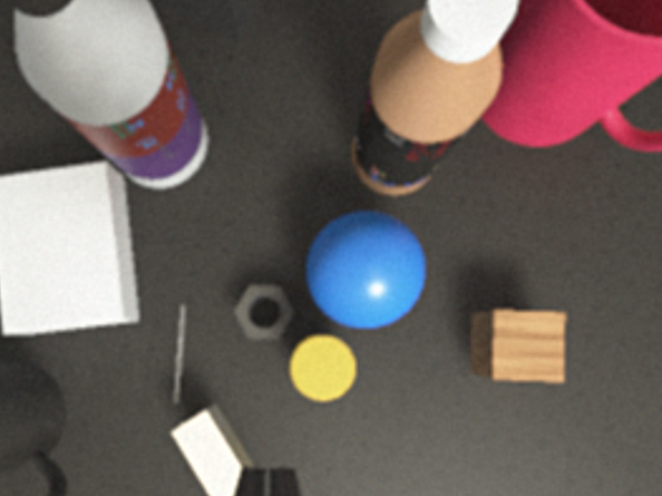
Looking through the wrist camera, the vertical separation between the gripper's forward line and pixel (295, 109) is 12 centimeters up.
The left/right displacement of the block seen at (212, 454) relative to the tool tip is 3 centimeters to the left.
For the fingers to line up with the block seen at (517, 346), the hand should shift 14 centimeters to the right.
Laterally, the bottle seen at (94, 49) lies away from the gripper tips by 7 centimeters to the left.
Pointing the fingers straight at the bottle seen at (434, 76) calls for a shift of 6 centimeters to the right and 12 centimeters up.
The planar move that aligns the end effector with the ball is 5 centimeters to the right and 4 centimeters up.
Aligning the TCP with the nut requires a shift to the left.
